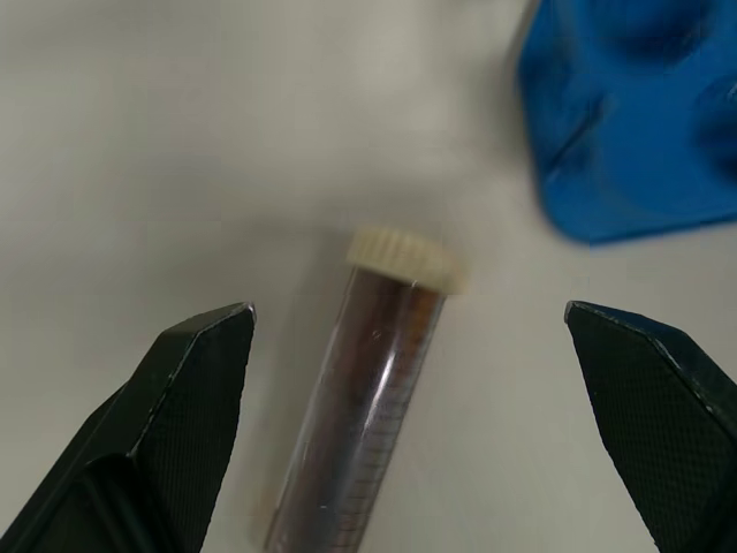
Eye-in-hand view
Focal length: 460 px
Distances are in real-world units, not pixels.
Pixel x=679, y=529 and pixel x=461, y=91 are 5.2 inches apart.
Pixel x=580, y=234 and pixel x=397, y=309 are 2.6 inches apart.
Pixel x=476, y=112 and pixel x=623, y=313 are 3.6 inches apart.
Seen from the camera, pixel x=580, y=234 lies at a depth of 5.7 inches.
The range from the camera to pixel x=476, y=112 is 6.0 inches.
